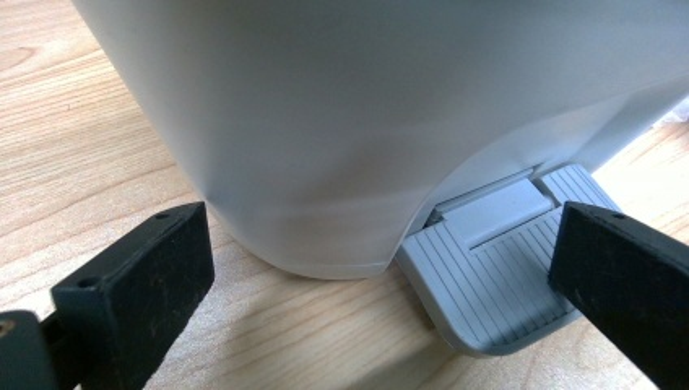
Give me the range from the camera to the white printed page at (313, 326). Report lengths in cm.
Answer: White printed page not found.
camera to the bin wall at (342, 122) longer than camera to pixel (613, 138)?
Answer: No.
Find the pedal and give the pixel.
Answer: (496, 268)
